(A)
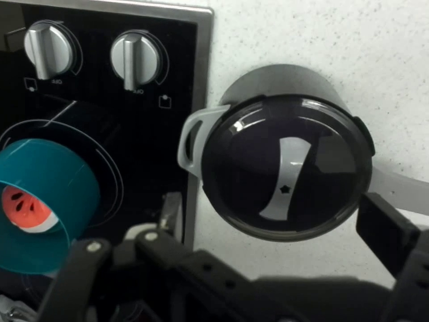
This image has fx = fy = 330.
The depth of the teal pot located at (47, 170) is 285 mm.
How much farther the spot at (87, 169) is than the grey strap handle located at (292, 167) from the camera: 119 mm.
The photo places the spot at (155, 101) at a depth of 291 mm.
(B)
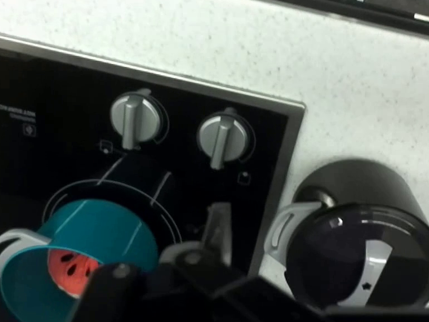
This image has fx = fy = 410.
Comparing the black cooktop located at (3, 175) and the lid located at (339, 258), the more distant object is the black cooktop.
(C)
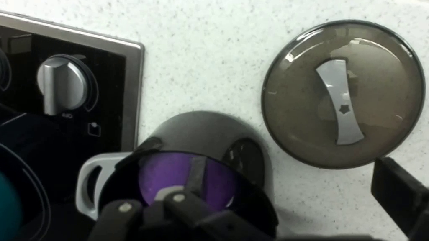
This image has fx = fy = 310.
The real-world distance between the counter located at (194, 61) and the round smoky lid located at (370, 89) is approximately 127 mm.
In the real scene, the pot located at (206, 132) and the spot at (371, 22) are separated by 129 mm, point to point.
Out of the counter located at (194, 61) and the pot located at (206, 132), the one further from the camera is the counter.
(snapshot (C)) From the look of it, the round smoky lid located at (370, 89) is 209 mm from the camera.
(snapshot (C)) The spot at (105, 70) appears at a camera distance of 243 mm.
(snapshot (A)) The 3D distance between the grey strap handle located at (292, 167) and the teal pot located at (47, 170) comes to 212 mm.
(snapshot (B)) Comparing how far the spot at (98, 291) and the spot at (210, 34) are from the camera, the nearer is the spot at (98, 291).
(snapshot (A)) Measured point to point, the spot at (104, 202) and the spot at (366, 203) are 287 mm apart.
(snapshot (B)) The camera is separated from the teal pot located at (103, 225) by 362 mm.
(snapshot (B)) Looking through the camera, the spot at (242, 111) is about 335 mm away.
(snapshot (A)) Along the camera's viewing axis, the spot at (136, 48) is 254 mm out.
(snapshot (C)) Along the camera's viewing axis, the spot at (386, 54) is 200 mm out.
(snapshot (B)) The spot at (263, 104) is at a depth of 328 mm.
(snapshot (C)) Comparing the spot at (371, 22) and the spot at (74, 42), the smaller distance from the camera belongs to the spot at (371, 22).
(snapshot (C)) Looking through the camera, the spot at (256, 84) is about 229 mm away.
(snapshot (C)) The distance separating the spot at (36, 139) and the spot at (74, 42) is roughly 101 mm.
